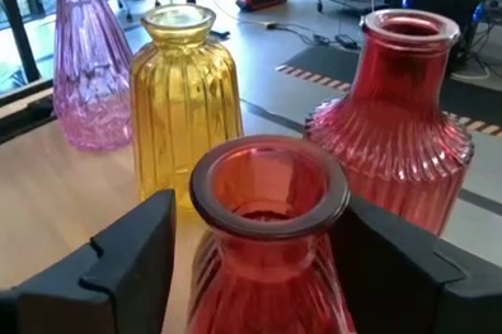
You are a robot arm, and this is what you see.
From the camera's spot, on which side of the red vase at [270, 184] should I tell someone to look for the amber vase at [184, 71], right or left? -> left
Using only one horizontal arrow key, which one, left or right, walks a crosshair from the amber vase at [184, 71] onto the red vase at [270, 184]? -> right
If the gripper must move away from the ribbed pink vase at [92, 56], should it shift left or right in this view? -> right
